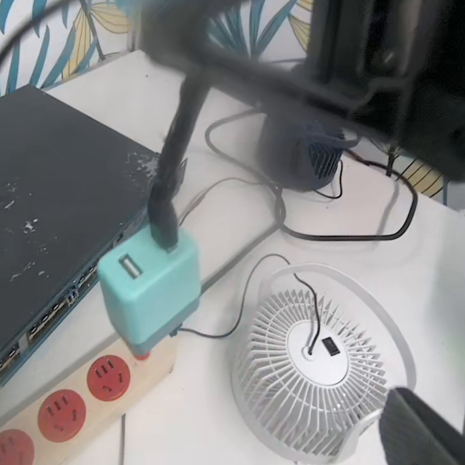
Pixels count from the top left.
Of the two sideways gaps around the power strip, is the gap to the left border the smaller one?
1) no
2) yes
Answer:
2)
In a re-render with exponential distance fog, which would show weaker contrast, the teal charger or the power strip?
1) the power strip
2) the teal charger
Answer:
1)
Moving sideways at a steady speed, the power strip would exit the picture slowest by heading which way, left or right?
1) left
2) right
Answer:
2)
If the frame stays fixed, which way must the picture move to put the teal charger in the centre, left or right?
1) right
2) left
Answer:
1)
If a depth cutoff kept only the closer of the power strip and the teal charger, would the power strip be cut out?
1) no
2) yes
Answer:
2)
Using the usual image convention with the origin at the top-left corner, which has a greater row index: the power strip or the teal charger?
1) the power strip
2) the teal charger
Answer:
1)
